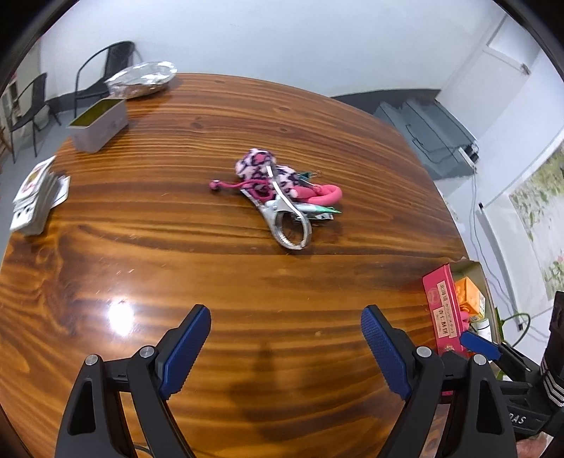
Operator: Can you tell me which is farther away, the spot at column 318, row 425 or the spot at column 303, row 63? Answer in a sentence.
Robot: The farther one is the spot at column 303, row 63.
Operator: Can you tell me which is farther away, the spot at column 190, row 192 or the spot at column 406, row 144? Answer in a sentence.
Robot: The farther one is the spot at column 406, row 144.
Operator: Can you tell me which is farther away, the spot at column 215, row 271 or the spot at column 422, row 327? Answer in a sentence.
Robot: The farther one is the spot at column 422, row 327.
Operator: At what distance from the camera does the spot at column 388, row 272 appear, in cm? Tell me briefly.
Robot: 30.1 cm or so.
